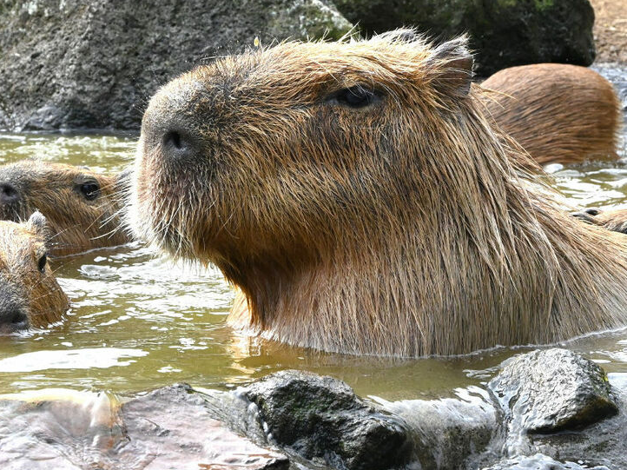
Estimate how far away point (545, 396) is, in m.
2.779
